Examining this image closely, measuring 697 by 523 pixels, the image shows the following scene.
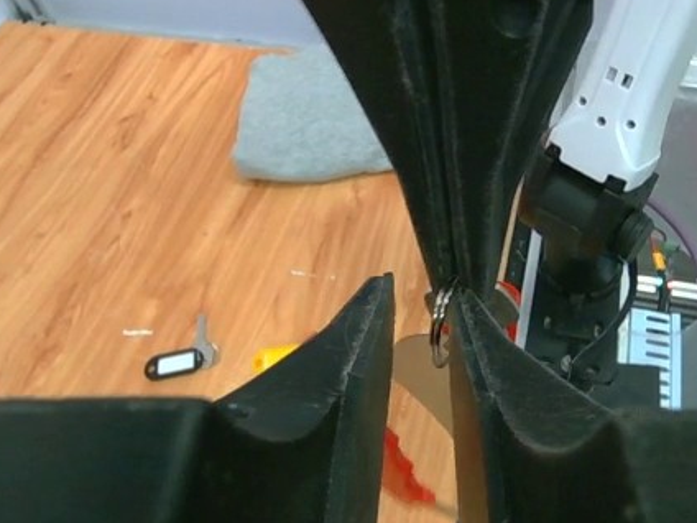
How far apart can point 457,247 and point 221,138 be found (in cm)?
58.4

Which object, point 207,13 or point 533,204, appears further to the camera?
point 207,13

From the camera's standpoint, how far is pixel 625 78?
364 mm

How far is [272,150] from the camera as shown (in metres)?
0.64

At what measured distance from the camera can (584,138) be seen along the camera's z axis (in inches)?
15.52

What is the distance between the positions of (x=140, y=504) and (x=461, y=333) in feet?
0.27

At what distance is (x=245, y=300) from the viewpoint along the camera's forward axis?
1.883ft

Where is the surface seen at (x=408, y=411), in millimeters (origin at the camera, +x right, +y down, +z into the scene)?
(47, 114, 496)

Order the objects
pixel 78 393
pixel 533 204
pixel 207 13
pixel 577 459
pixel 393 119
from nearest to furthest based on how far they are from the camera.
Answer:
pixel 577 459 < pixel 393 119 < pixel 533 204 < pixel 78 393 < pixel 207 13

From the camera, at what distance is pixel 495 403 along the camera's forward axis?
0.261ft

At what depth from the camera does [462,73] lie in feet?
0.35

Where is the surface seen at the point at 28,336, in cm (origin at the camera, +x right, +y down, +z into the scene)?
(-27.4, 6.3, 58.9)

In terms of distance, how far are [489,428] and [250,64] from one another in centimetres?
71.7

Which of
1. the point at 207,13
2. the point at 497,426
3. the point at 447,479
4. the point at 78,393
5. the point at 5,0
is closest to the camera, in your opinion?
the point at 497,426

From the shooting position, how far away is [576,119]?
1.288 feet

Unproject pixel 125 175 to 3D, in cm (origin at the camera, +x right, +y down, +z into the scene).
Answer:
(-22.7, -9.0, 68.2)

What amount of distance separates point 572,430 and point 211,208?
62.1 centimetres

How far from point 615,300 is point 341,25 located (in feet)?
1.52

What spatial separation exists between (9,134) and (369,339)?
2.480 feet

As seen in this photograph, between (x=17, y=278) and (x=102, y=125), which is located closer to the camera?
(x=17, y=278)

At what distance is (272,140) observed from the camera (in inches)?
25.46

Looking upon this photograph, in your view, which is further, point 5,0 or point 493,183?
point 5,0

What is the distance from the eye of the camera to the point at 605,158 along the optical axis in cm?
39.0
